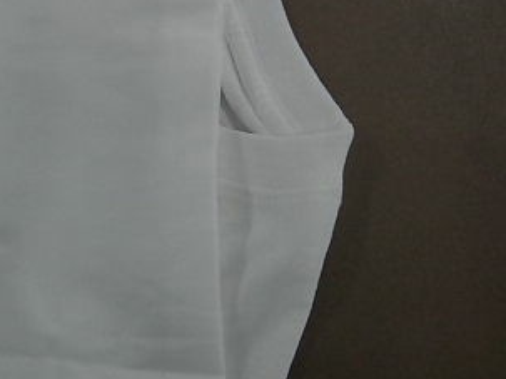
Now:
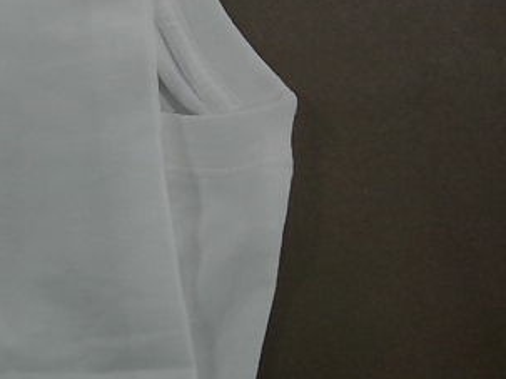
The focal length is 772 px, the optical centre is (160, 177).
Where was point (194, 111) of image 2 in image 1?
[252, 129]
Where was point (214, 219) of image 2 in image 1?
[259, 237]
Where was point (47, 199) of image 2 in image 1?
[101, 197]
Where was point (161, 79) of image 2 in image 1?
[223, 94]
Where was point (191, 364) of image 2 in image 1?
[221, 373]
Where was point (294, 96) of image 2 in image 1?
[351, 127]
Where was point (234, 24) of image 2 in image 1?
[300, 47]
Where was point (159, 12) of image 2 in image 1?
[229, 27]
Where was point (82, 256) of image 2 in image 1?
[129, 256]
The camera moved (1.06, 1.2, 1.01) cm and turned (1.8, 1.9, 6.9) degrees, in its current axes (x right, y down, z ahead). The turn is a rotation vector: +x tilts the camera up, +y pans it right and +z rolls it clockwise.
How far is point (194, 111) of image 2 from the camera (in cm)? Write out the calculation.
Same point in image 1: (252, 129)
Lens distortion: small
Corrected for the turn = (252, 129) rotated by (-1.8, -1.9, -6.9) degrees = (221, 144)
Parallax in y = 144 − 111 = 33 px
Pixels from centre = 144 − 177 = -33 px
Depth = (focal length × move down − pixels from centre × move ahead) ÷ parallax = (772 × 1.2 − (-33) × 1.01) ÷ 33 = (926.4 − (-33.33)) ÷ 33 = 959.73 ÷ 33 = 29.1 cm
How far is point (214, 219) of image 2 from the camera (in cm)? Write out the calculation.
Same point in image 1: (259, 237)
Lens distortion: small
Corrected for the turn = (259, 237) rotated by (-1.8, -1.9, -6.9) degrees = (241, 250)
Parallax in y = 250 − 219 = 31 px
Pixels from centre = 250 − 177 = 73 px
Depth = (focal length × move down − pixels from centre × move ahead) ÷ parallax = (772 × 1.2 − 73 × 1.01) ÷ 31 = (926.4 − 73.73) ÷ 31 = 852.67 ÷ 31 = 27.5 cm
